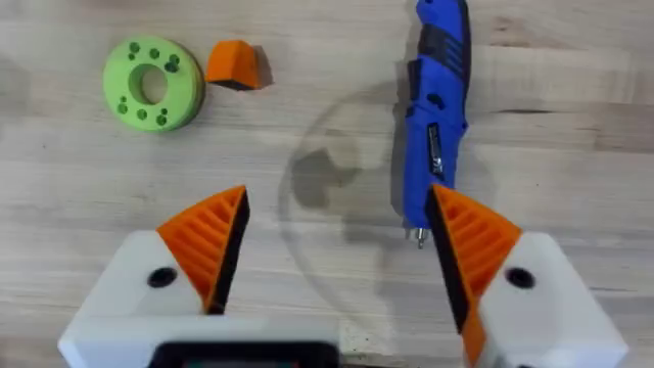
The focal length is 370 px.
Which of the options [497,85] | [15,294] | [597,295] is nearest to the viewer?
[497,85]

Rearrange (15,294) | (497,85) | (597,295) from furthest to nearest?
(15,294) → (597,295) → (497,85)

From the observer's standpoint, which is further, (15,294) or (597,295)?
(15,294)

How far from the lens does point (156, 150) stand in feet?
1.238

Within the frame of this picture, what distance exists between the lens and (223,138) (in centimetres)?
37.2

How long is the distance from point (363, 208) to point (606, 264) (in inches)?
9.83

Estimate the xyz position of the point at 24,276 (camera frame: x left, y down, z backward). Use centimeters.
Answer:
(33.4, 10.7, -40.5)

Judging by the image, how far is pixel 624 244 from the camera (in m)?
0.370

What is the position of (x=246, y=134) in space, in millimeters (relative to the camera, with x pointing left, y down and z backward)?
(84, -44, -370)

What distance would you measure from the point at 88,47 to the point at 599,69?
48.8 centimetres

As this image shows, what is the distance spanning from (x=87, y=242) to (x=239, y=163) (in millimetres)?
188

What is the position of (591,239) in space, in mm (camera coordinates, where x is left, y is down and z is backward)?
(-258, 61, -370)

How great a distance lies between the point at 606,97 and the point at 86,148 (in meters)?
0.511

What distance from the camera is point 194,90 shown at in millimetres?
349

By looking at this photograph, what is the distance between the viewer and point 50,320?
41.2 centimetres

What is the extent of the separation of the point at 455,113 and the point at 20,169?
436 mm

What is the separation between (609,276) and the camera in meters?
0.375

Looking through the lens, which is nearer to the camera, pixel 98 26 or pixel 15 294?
pixel 98 26

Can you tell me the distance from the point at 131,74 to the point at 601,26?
1.429ft

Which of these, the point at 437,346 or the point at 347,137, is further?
the point at 437,346

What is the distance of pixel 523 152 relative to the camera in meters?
0.361

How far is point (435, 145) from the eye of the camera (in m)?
0.321

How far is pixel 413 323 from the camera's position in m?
0.392
